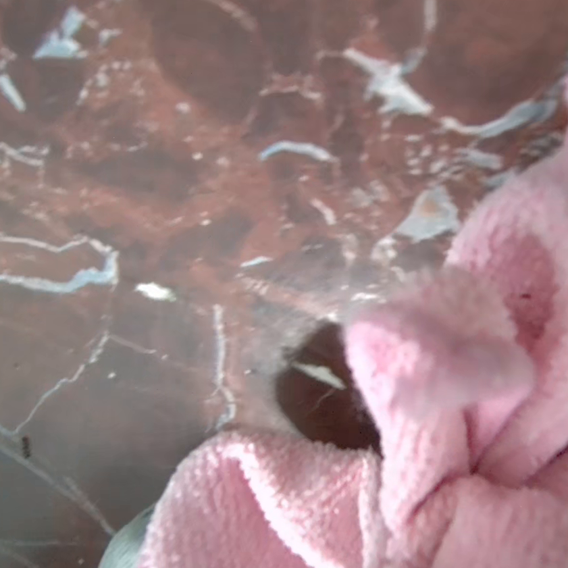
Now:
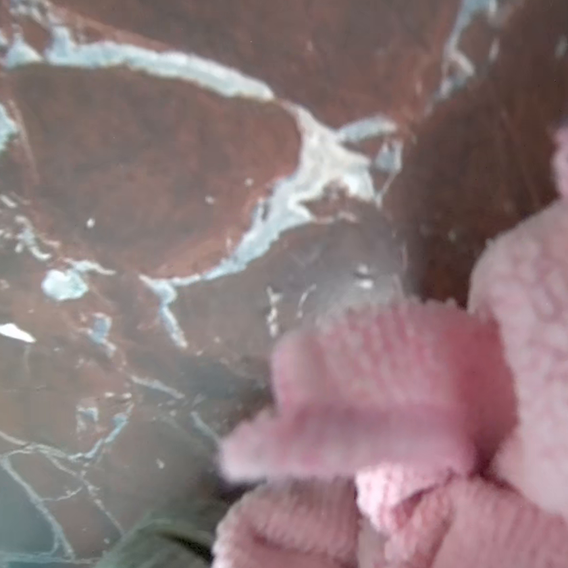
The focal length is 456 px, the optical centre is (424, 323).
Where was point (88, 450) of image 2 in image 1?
hidden
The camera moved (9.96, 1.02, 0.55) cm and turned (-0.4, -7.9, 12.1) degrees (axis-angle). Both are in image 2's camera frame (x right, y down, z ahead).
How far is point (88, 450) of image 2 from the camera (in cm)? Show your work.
In image 1: hidden, so can't triangulate
Depth ~ 13.0 cm
